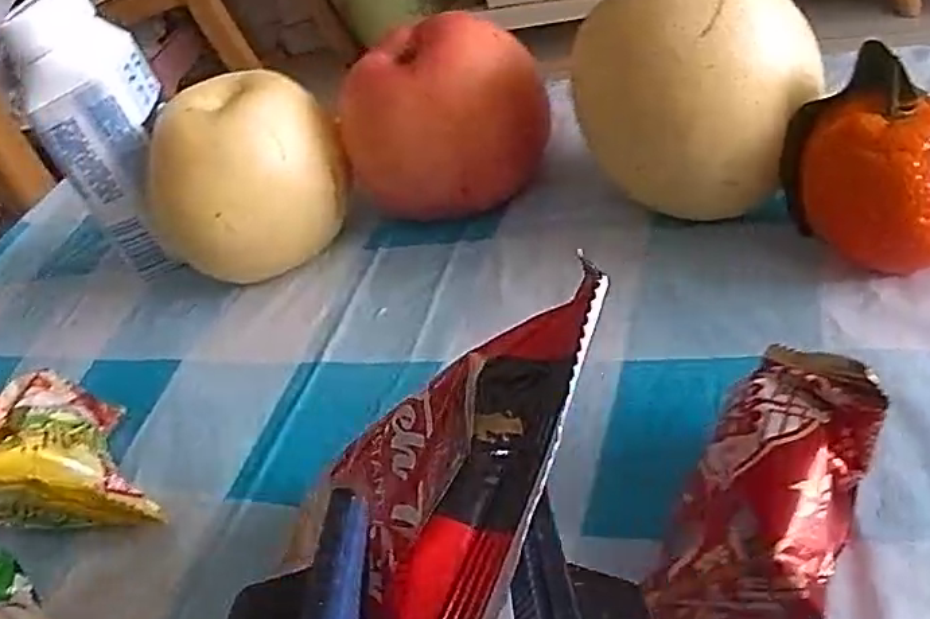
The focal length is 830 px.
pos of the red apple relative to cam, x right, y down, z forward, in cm 0.3, -6.4, 26.7
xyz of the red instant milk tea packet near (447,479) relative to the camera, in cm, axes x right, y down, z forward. 0.1, 2.5, 11.6
